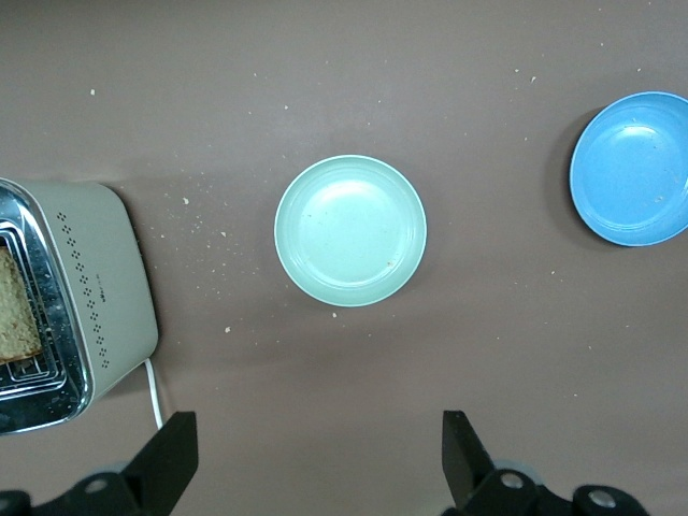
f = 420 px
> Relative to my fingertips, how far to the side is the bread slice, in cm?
Just about 29.8 cm left.
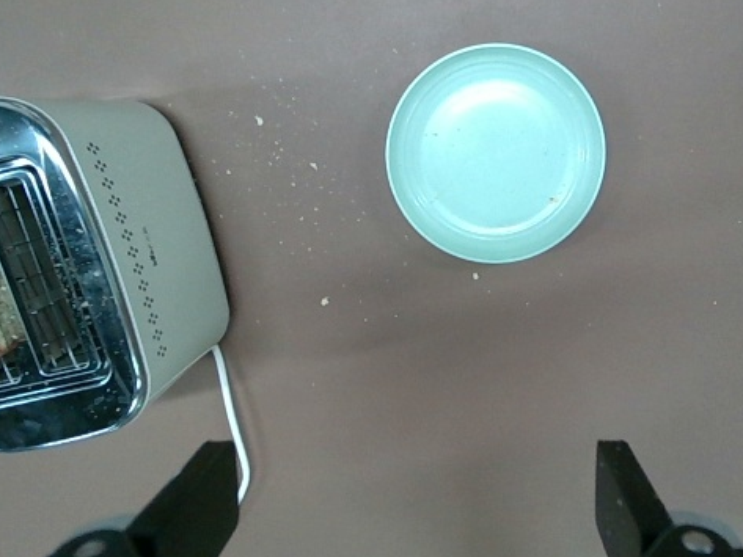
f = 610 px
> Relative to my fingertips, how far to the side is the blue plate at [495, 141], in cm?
Just about 4.5 cm right.
